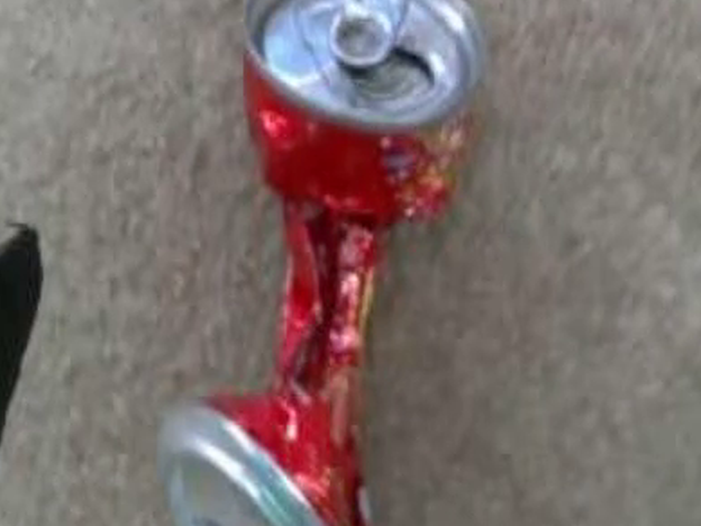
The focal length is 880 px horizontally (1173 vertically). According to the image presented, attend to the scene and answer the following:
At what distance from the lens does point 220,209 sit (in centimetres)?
20.4

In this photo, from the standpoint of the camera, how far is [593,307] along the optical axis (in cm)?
19.2

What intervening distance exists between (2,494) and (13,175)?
0.192 feet

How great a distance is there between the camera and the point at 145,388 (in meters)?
0.195

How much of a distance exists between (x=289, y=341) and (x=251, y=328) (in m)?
0.023

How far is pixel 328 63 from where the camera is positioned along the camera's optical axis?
187 millimetres

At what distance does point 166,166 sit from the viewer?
0.207 m

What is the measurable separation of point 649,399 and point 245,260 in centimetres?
9.3

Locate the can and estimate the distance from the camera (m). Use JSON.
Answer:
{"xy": [330, 321], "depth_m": 0.176}

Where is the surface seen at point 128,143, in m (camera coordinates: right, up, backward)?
(-0.055, 0.022, -0.209)

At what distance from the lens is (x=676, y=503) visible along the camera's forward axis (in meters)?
0.182

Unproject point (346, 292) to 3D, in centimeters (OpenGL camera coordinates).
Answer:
(-0.1, -0.5, -17.8)

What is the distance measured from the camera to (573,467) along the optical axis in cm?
18.5

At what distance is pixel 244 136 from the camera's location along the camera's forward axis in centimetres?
20.8

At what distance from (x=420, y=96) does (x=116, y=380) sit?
84 mm
